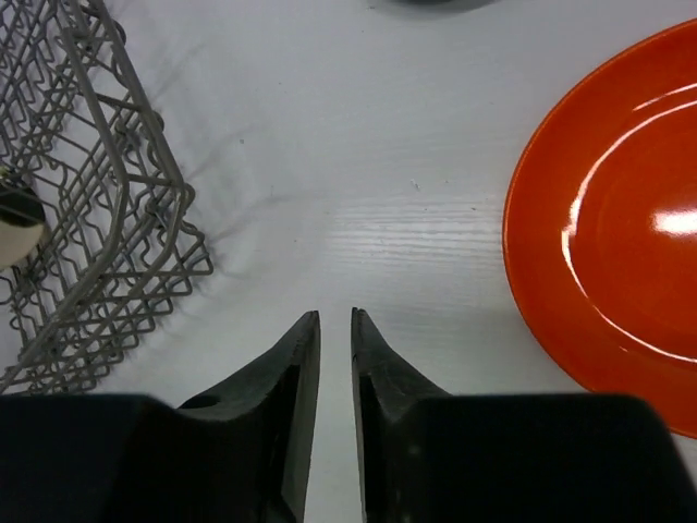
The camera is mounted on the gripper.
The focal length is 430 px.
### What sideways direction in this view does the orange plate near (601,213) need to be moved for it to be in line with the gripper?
left

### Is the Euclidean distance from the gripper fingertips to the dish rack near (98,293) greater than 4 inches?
yep

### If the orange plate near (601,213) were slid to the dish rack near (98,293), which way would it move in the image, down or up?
down

